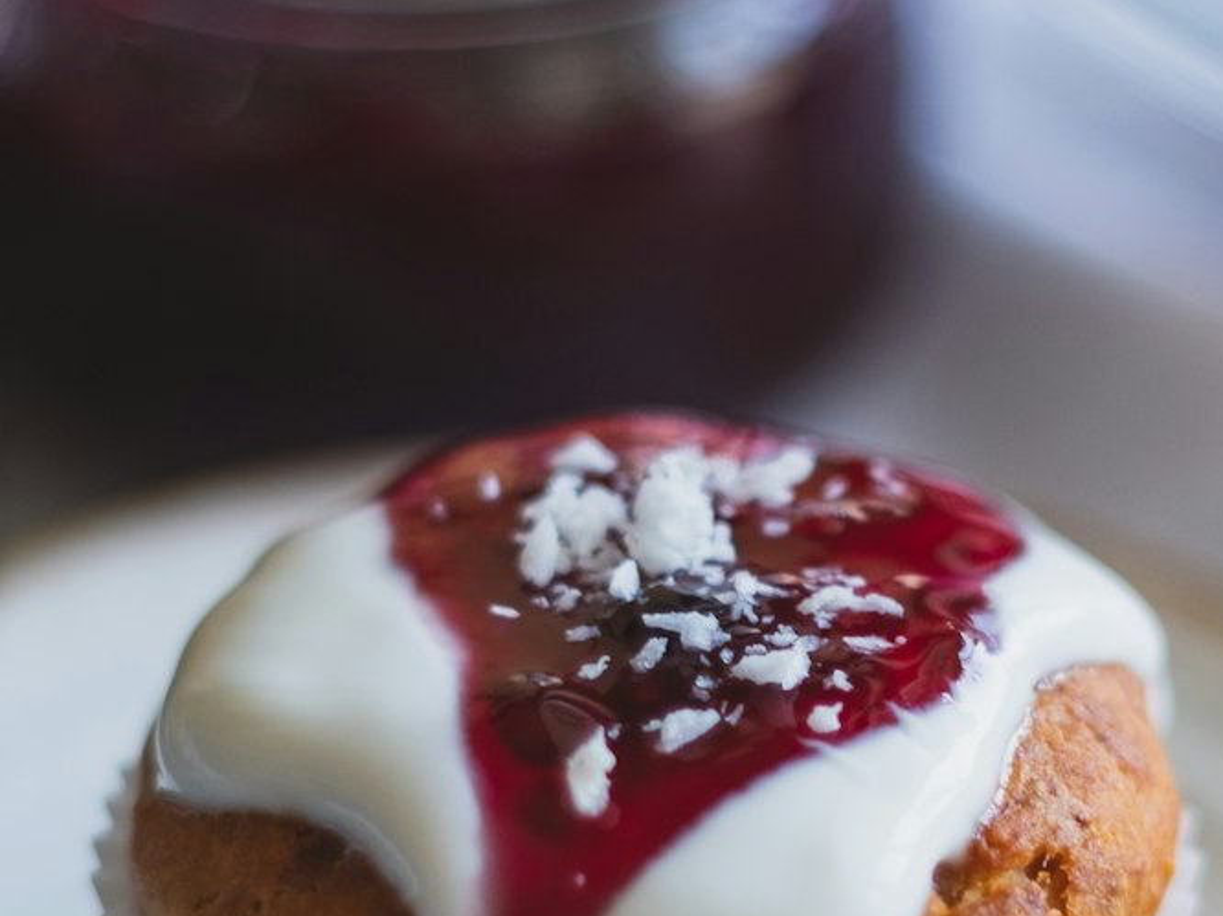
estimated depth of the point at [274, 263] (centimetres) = 38.1
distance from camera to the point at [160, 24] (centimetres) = 37.4
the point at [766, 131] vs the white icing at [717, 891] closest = white icing at [717, 891]
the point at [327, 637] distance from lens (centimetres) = 29.1
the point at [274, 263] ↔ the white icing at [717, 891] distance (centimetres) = 12.4
